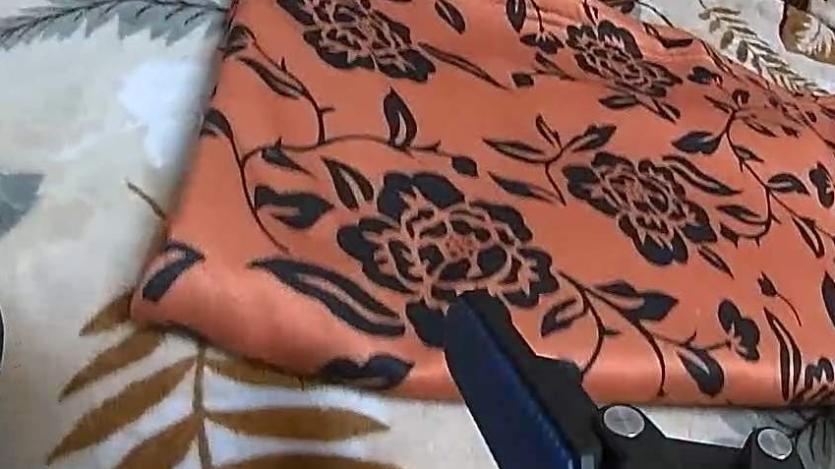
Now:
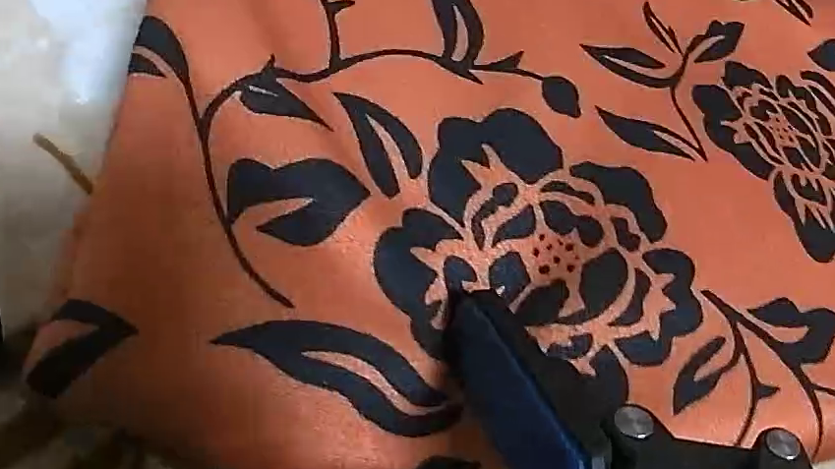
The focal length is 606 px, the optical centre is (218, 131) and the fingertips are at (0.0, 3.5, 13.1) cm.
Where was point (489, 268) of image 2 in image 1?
[418, 249]
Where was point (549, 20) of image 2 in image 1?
[463, 124]
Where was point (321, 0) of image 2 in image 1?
[314, 106]
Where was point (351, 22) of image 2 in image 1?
[332, 119]
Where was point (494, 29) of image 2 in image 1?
[424, 128]
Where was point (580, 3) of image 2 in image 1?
[487, 114]
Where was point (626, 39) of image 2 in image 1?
[518, 137]
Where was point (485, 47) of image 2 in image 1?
[417, 138]
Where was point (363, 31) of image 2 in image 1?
[339, 125]
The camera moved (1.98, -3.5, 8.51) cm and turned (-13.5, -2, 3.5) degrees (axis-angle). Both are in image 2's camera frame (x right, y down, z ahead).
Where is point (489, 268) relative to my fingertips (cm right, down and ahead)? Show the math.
Same point in image 1: (418, 249)
Lens distortion: noticeable, but triangulation still works here
With the camera's turn undone = (418, 249) rotated by (13.5, 2, -3.5) degrees = (441, 92)
Parallax in y = 92 - 268 = -176 px
Pixels from centre = 92 - 131 = -39 px
Depth = (focal length · move down - pixels from centre · move ahead) / parallax = (606 · (-3.5) - (-39) · 8.51) / (-176) = (-2121 - (-331.89)) / (-176) = -1789.11 / (-176) = 10.2 cm
Right of the camera ≈ 5.0 cm
Down from the camera ≈ 2.5 cm
Offset = (right, down, depth) - fingertips = (5.0, 2.5, 10.2) - (0.0, 3.5, 13.1) = (5.0, -1.0, -2.9) cm
Between the fingers? maybe
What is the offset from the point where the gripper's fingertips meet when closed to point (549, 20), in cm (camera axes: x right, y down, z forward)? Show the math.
Same point in image 1: (463, 124)
Lens distortion: too large to triangulate
Estimated depth ≈ 14.5 cm
Right of the camera ≈ 9.0 cm
Down from the camera ≈ -3.0 cm
Offset = (right, down, depth) - fingertips = (9.0, -3.0, 14.5) - (0.0, 3.5, 13.1) = (9.0, -6.5, 1.4) cm
Between the fingers? no
